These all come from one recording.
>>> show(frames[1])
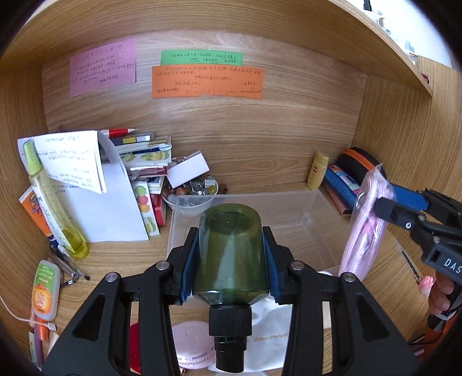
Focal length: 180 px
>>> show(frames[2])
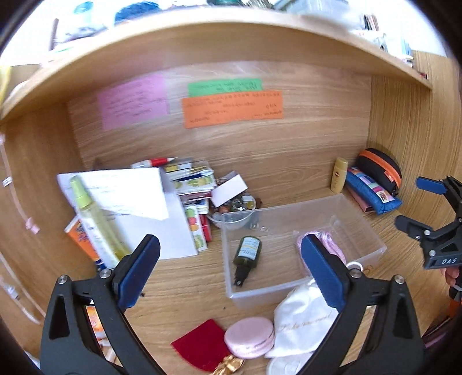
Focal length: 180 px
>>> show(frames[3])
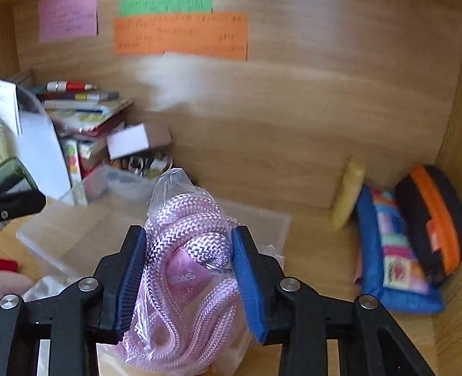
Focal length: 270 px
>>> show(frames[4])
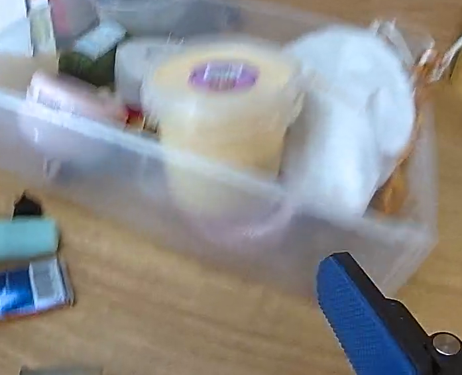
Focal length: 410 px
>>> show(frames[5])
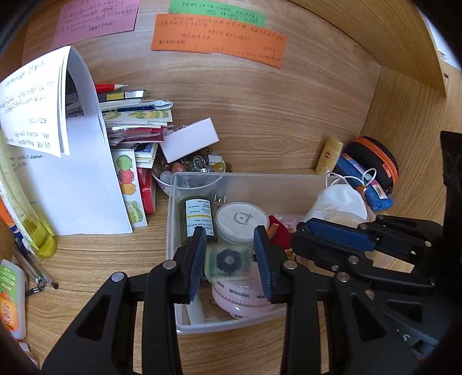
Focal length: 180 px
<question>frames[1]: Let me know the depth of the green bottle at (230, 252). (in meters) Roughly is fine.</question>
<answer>0.08</answer>
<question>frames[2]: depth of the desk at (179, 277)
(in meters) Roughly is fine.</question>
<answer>0.29</answer>
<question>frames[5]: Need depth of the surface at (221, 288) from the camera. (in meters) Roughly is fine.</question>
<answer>0.12</answer>
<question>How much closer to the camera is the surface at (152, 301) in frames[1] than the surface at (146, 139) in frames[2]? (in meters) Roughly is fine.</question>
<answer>0.27</answer>
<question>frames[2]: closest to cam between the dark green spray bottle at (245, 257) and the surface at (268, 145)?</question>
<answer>dark green spray bottle at (245, 257)</answer>
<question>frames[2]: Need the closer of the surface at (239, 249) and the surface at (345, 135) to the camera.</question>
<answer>surface at (239, 249)</answer>
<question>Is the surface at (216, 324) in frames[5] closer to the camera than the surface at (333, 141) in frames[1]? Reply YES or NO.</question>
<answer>YES</answer>
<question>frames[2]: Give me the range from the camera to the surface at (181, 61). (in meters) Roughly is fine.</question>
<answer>0.26</answer>
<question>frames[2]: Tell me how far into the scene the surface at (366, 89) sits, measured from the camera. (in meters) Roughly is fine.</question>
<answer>0.34</answer>
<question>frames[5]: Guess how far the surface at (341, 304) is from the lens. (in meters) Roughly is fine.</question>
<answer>0.05</answer>
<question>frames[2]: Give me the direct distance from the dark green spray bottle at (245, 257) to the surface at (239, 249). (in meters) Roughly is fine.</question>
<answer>0.02</answer>
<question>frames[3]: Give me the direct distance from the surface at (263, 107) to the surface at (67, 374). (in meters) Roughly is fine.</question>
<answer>0.37</answer>
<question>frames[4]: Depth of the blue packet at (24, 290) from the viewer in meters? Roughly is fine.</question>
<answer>0.18</answer>
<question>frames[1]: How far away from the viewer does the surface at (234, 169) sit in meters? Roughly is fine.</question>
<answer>0.40</answer>
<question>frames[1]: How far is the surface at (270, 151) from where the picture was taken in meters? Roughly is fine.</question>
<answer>0.40</answer>
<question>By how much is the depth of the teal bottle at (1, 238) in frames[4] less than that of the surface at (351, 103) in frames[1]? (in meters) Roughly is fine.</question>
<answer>0.17</answer>
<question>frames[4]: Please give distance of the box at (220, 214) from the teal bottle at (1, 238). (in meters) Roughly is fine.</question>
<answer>0.12</answer>
